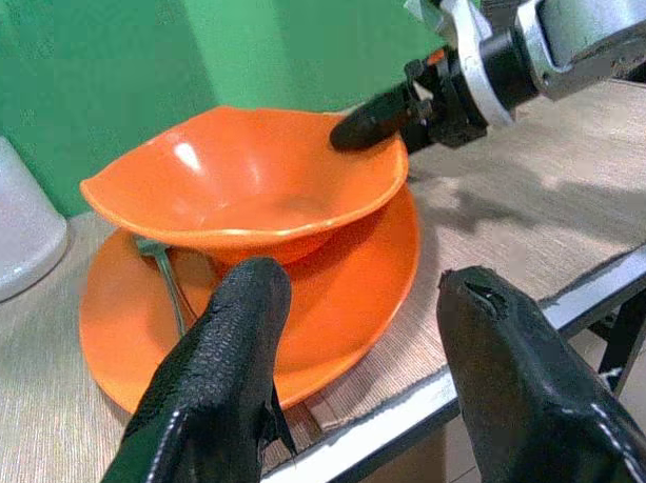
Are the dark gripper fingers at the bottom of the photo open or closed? The gripper is open, with a wide gap between its two fingers.
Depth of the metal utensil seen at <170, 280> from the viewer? 27.9 cm
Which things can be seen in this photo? In view are an orange bowl, an orange plate, a utensil, a white object at the left edge, a table, a green backdrop, a second robot arm and the dark gripper fingers.
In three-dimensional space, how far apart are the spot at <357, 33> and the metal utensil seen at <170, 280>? 32.4 cm
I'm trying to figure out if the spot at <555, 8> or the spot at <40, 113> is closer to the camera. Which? the spot at <555, 8>
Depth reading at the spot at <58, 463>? 20.8 cm
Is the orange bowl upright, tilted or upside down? The orange bowl is tilted, with its open side still facing up.
